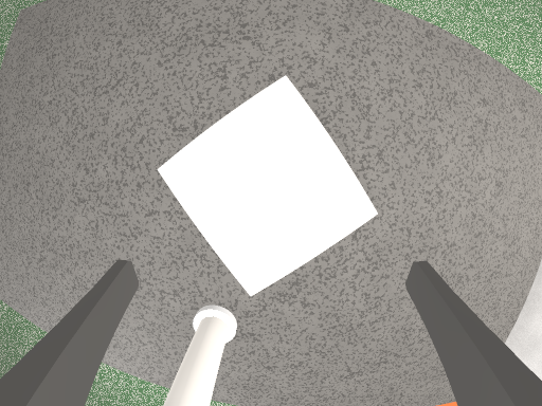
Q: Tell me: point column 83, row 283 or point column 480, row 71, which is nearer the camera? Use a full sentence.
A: Comparing point column 83, row 283 and point column 480, row 71, the smaller distance from the camera belongs to point column 480, row 71.
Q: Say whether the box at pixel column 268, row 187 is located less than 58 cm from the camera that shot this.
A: Yes.
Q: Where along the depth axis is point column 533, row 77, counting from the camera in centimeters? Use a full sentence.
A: In this image, the depth of point column 533, row 77 is roughly 91.1 cm.
